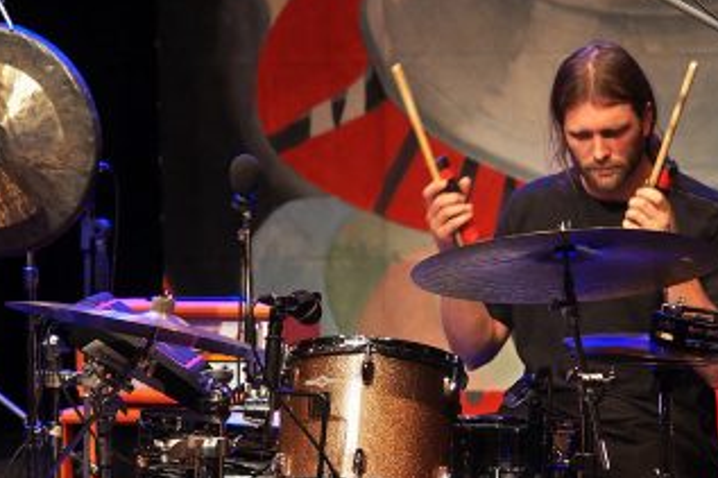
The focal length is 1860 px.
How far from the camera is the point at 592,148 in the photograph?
4.77 meters

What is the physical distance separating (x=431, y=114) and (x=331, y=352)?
5672mm

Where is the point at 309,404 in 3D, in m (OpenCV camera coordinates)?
(-0.12, 0.39, 4.33)

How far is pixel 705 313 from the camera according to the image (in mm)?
3976

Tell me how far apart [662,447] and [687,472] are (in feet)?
1.27

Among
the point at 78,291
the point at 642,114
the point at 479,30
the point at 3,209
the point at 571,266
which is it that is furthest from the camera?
the point at 78,291

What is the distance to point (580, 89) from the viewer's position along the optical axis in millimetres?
4734

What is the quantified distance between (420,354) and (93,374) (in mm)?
1053

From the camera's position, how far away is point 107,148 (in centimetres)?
1132

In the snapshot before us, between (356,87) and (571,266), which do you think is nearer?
(571,266)

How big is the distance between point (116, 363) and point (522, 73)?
213 inches

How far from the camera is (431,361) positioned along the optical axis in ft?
14.3

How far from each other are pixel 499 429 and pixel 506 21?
576cm

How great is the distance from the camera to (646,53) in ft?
31.6

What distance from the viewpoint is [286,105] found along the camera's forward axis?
10.3 metres

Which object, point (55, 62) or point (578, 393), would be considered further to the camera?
point (55, 62)

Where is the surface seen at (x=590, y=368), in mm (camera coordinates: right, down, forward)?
(558, 312, 4473)

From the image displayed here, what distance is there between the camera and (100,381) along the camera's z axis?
4.90 meters

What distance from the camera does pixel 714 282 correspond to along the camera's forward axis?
4.82 m

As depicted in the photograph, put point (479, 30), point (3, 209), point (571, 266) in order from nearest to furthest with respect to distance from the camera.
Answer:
point (571, 266)
point (3, 209)
point (479, 30)

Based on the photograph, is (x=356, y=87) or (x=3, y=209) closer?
(x=3, y=209)

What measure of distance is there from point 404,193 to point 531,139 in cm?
77

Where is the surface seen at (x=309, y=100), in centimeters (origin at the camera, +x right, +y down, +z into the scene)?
(-27, -75, 1021)
